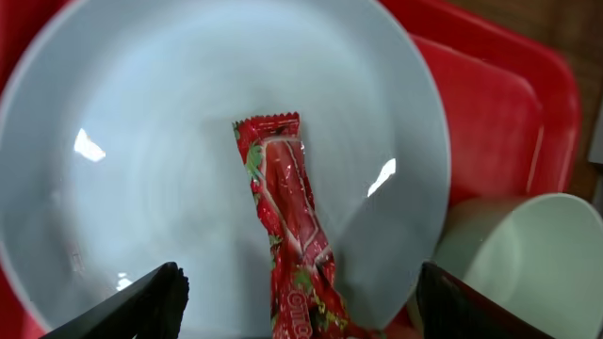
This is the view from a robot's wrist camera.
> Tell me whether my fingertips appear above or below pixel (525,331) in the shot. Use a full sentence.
In the shot, the fingertips are above pixel (525,331).
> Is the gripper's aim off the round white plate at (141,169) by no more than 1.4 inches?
No.
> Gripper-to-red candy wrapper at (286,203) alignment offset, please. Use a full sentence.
In the wrist camera view, aligning the jaws with the red candy wrapper at (286,203) takes a move of 0.2 inches to the left and 0.1 inches up.
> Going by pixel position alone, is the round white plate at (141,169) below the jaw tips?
No.
